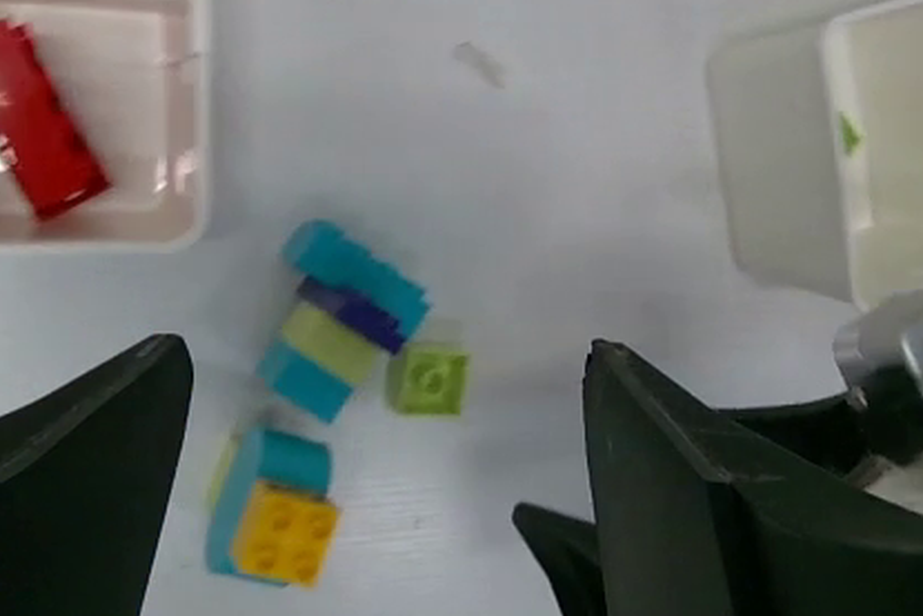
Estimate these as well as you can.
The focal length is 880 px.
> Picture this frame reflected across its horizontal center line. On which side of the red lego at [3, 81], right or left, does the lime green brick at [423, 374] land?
Right
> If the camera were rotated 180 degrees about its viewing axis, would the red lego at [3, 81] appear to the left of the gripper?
No
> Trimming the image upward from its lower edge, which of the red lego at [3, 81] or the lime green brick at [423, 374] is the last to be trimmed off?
The red lego
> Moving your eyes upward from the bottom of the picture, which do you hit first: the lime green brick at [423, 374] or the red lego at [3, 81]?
The lime green brick
